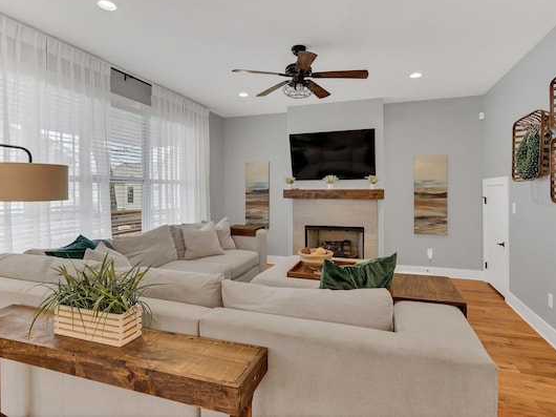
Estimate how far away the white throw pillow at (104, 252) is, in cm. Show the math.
Endpoints: (85, 253), (131, 264)
Actual size ≈ 34.0 cm
Size in pixels = √((131 - 85)² + (264 - 253)²) = 47 px
Focal length ≈ 310 px
Distance from the camera = focal length · actual size / size in pixels = 310 · 34.0 / 47 = 224.3 cm
